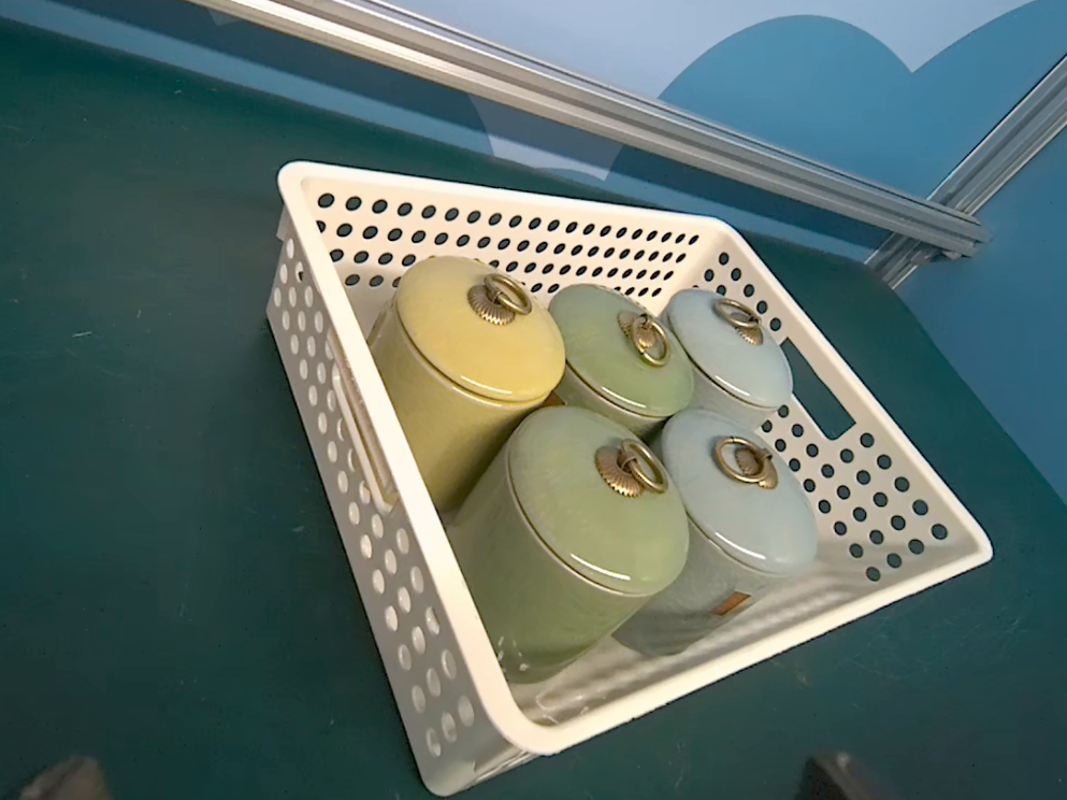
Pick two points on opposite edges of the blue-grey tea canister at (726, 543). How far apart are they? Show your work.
Physical span ≈ 8.3 cm
Opposite edges: (707, 633), (750, 431)
Span in pixels = √((750 - 707)² + (633 - 431)²) = 207 px
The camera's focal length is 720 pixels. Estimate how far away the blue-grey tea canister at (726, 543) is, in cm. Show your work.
Distance = focal length × physical span / span in pixels = 720 × 8.3 / 207 = 28.9 cm
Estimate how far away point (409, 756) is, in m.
0.265
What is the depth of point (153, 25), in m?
0.465
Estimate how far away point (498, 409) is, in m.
0.286
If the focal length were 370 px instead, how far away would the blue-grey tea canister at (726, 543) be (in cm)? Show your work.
Distance = focal length × physical span / span in pixels = 370 × 8.3 / 207 = 14.8 cm
